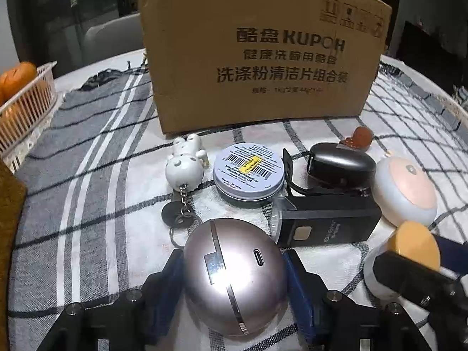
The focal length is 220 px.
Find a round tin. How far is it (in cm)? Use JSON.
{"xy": [248, 174], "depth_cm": 14.0}
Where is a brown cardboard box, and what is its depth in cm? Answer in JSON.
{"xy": [261, 50], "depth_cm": 14.0}
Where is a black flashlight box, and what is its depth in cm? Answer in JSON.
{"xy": [324, 220], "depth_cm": 11.2}
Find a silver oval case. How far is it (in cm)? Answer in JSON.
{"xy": [234, 277], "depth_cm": 9.1}
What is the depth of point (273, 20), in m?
0.119
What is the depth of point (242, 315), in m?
0.084
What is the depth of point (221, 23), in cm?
11.8
